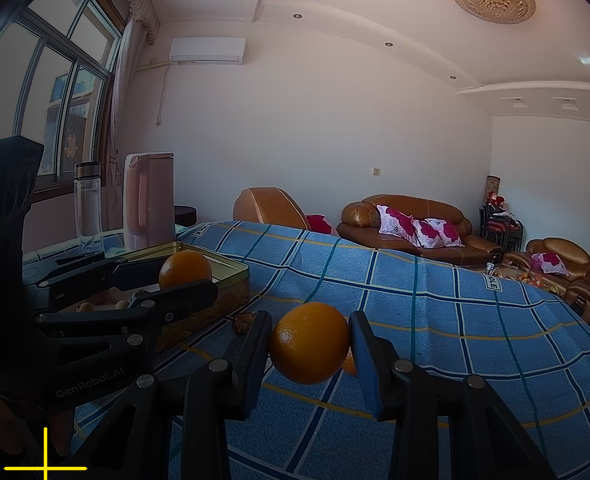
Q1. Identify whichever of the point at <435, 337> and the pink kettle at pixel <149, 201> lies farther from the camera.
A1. The pink kettle at pixel <149, 201> sits farther back.

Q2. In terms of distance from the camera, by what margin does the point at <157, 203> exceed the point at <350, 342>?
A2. It's 15.2 in farther away.

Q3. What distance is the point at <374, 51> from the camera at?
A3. Roughly 94.5 in.

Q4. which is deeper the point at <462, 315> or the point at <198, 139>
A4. The point at <198, 139> is the more distant one.

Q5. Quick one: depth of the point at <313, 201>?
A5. Roughly 108.7 in from the viewpoint.

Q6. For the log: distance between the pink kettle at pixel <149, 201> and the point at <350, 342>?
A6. About 20.3 in.

